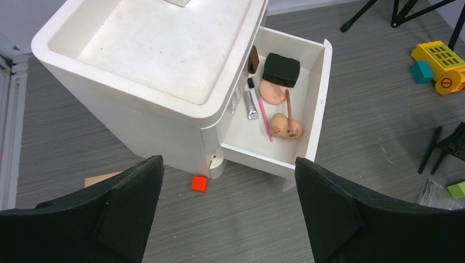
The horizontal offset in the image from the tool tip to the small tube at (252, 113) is 0.038 metres to the right.
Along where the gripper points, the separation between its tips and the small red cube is 0.128 metres.
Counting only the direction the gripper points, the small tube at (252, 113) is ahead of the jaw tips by 0.213 metres.
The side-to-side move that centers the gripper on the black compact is 0.092 metres to the right.
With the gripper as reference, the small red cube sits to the left.
